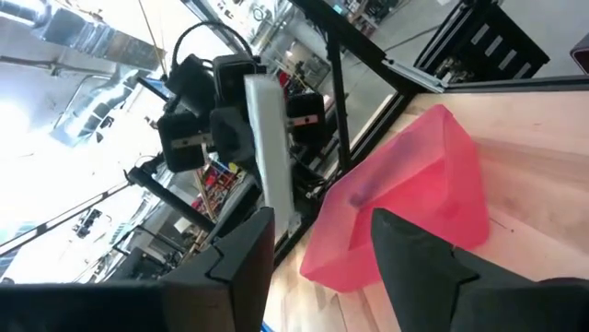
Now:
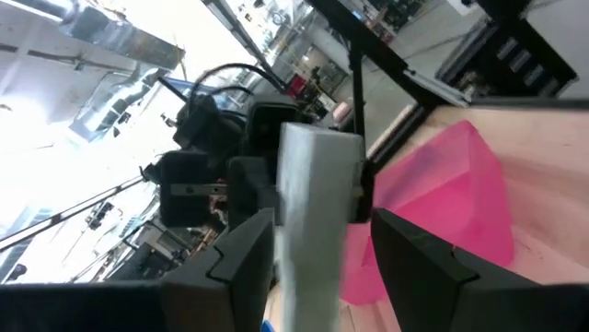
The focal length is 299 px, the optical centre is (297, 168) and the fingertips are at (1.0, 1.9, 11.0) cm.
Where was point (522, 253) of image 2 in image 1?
[496, 230]
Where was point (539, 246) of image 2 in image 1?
[511, 222]
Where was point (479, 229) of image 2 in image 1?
[454, 211]
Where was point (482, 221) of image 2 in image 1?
[458, 203]
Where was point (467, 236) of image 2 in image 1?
[444, 220]
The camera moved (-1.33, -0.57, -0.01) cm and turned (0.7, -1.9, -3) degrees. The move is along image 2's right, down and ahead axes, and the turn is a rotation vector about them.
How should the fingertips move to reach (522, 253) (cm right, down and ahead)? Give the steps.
Same point in image 1: (496, 230)
Lens distortion: small
Without the rotation = (496, 230) rotated by (-0.7, 1.9, 3) degrees = (507, 246)
Parallax in x = 507 − 522 = -15 px
Pixels from centre = 507 − 297 = 210 px
Depth = (focal length × move right − pixels from centre × move ahead) / parallax = (299 × (-1.33) − 210 × (-0.01)) / (-15) = (-397.67 − (-2.1)) / (-15) = -395.57 / (-15) = 26.4 cm
Right of the camera ≈ 20.2 cm
Down from the camera ≈ 7.6 cm
From the fingertips = (right, down, depth) − fingertips = (20.2, 7.6, 26.4) − (1.0, 1.9, 11.0) = (19.2, 5.7, 15.4) cm
Would closing now pinch that exact spot? no
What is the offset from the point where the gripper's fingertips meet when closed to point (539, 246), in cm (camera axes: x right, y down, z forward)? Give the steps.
Same point in image 1: (511, 222)
Lens distortion: small, but the point shifts too little to triangulate reliably
Estimated depth ≈ 25.8 cm
Right of the camera ≈ 21.2 cm
Down from the camera ≈ 6.8 cm
From the fingertips = (right, down, depth) − fingertips = (21.2, 6.8, 25.8) − (1.0, 1.9, 11.0) = (20.2, 4.9, 14.8) cm
Would closing now pinch that exact spot? no
